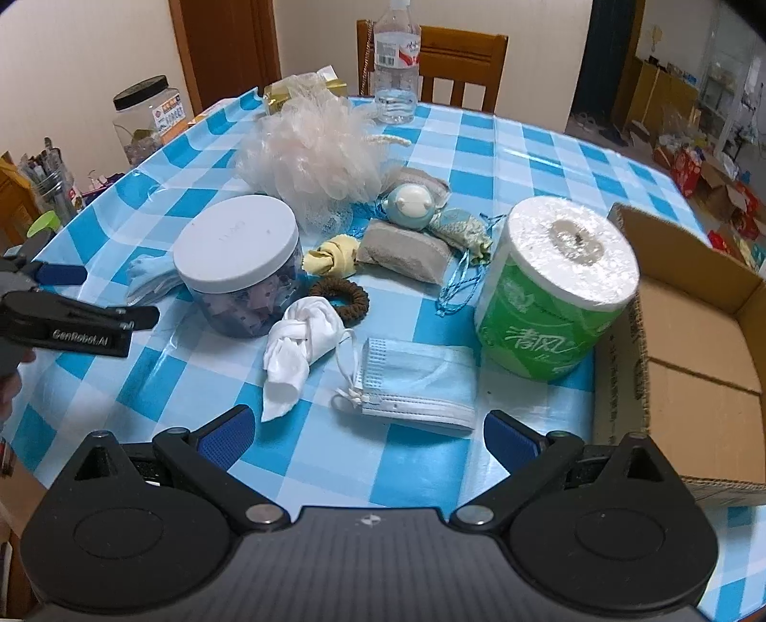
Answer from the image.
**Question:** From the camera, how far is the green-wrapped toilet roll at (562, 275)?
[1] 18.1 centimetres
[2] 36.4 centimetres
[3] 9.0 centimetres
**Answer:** 1

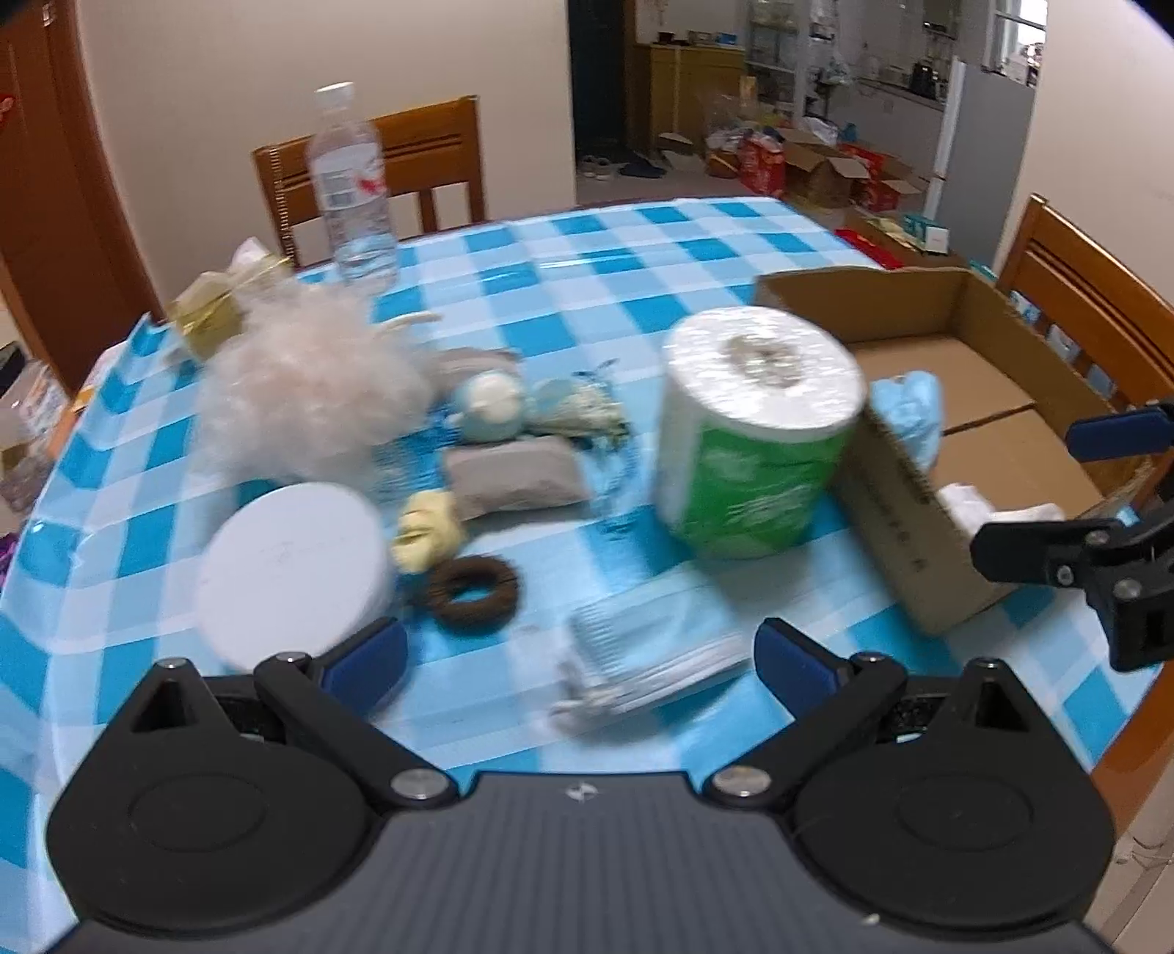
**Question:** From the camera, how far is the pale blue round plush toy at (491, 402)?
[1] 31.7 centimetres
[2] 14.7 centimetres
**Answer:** 1

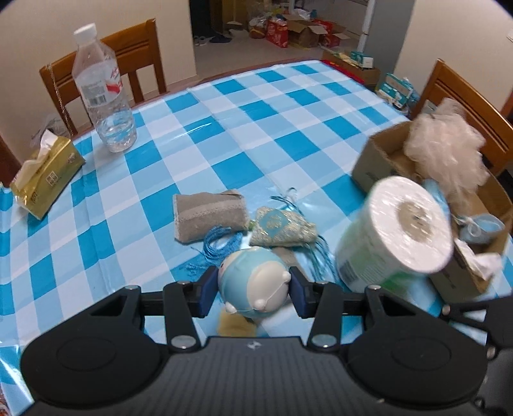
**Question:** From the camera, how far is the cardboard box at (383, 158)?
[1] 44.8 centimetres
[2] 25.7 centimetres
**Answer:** 2

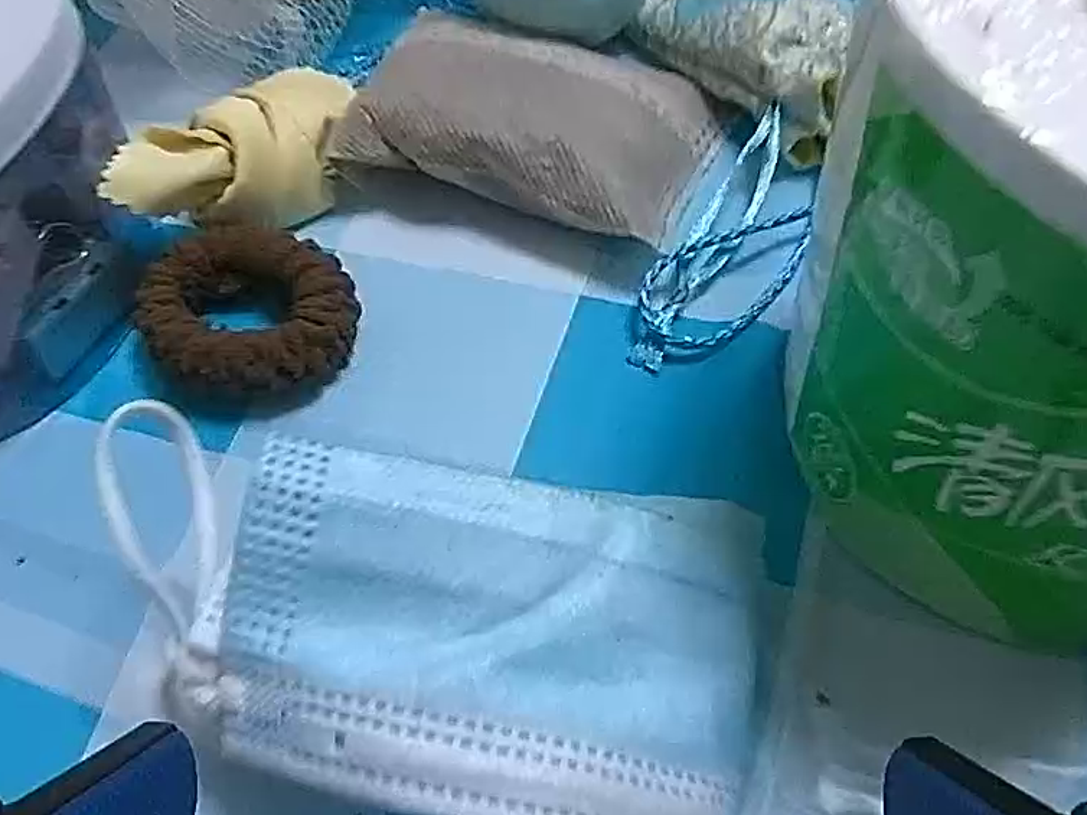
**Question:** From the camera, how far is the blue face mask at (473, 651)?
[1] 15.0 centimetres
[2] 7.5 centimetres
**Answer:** 1

